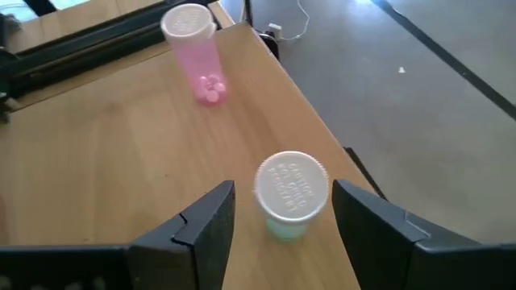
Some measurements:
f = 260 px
If a second camera were placed far out along the first camera's view direction, facing back at it, which object would it see as more distant, the pink bottle at (193,50) or the white cap at (292,185)?
The white cap.

If you extend the line from the pink bottle at (193,50) through the white cap at (292,185) beyond the white cap at (292,185), does it keep heading right or left horizontally?
Right.

After rotating the frame by 180°, which direction from the pink bottle at (193,50), left or right, would you look to find the white cap at (292,185)?
Left.

